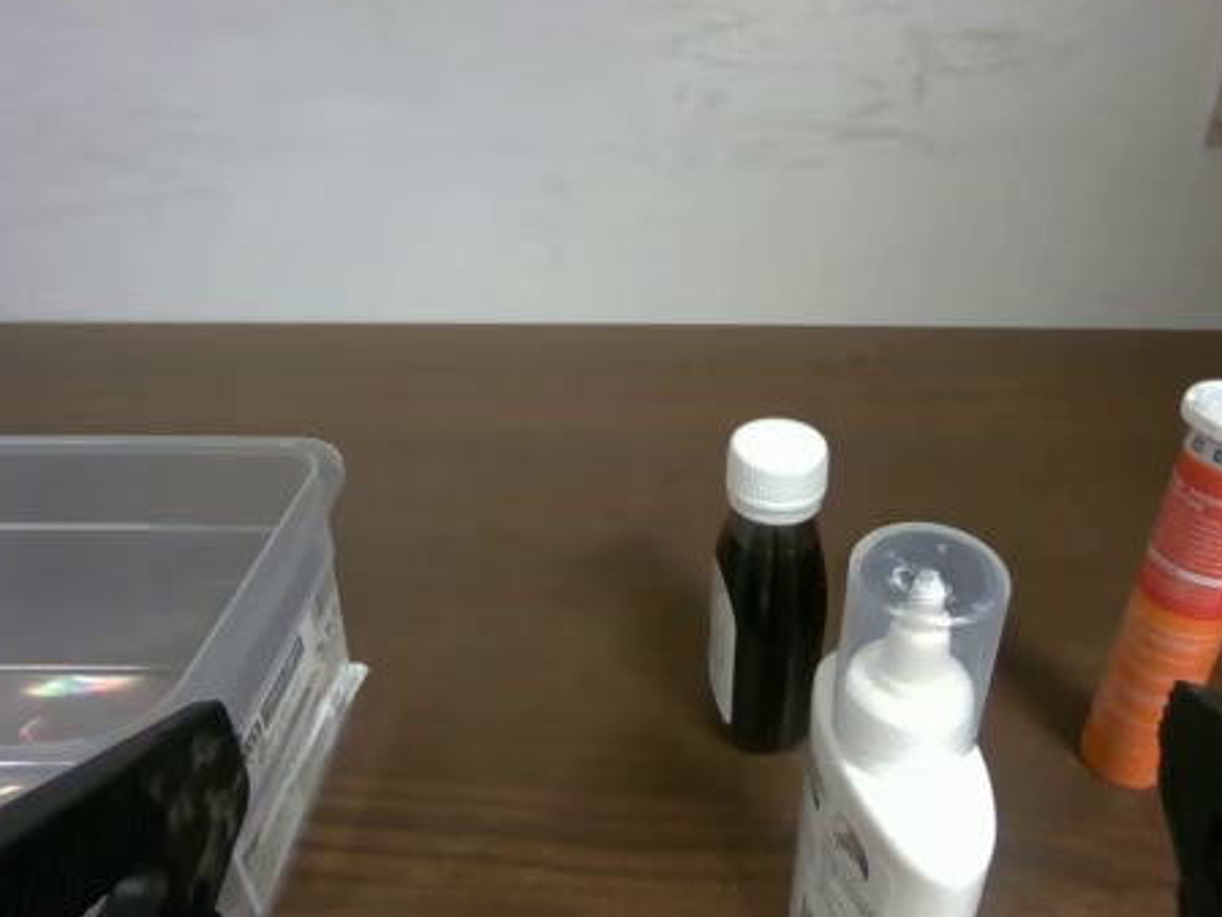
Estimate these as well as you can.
the white bottle at <899, 823> → the dark bottle at <771, 589> length: 10.6 cm.
camera-to-dark bottle at <771, 589> distance: 27.1 cm.
the dark bottle at <771, 589> width across: 3.5 cm.
